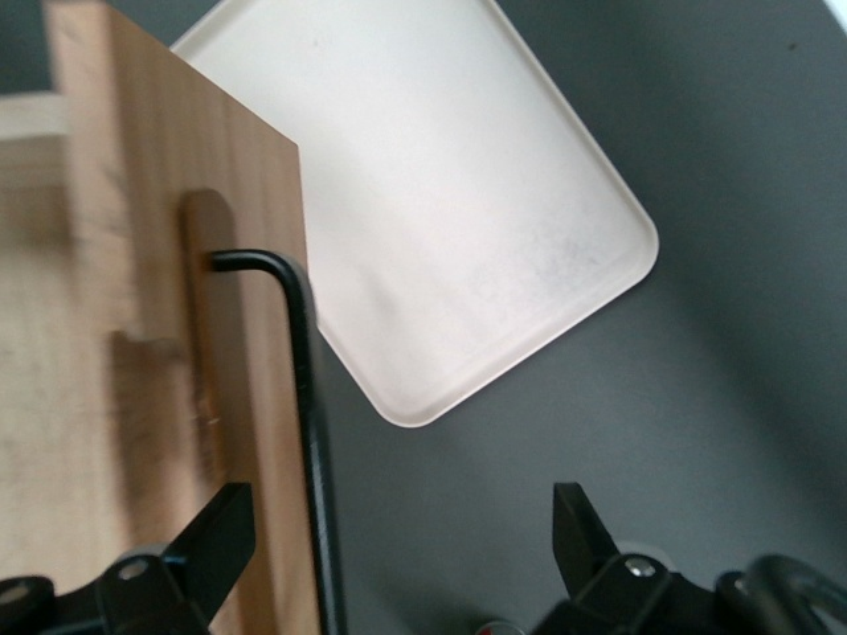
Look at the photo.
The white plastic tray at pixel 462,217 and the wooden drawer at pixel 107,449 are 0.336 meters apart.
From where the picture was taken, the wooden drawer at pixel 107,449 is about 0.127 meters away.
